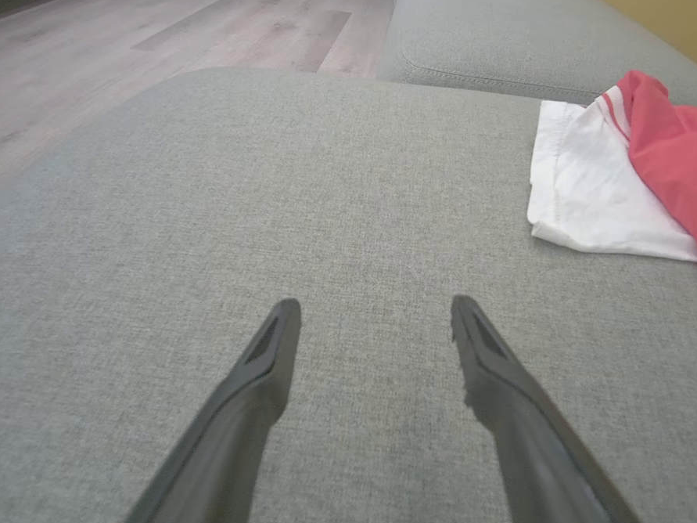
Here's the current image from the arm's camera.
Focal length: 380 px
Prompt: how much deeper in the frame is pixel (256, 22) than pixel (328, 309)
(Unit: centimeters) Answer in JSON.
Response: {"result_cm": 167.8}

Prompt: Find the distance between pixel (274, 114) and the camera. (Unit: centimeters) Answer in JSON.
Response: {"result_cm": 30.0}

Prompt: Compute the depth of pixel (466, 419) in camera coordinates. (Unit: centimeters) Answer in JSON.
Response: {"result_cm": 13.5}

Prompt: In this picture, how far from the camera is pixel (229, 42), in centimeters? Answer in JSON.
Response: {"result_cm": 159.9}

Prompt: I want to know how far pixel (511, 26) is from the camera. (Unit: centimeters) Answer in JSON.
Response: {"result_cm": 59.1}

Prompt: Compute the depth of pixel (400, 280) in camera coordinates. (Unit: centimeters) Answer in JSON.
Response: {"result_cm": 17.6}

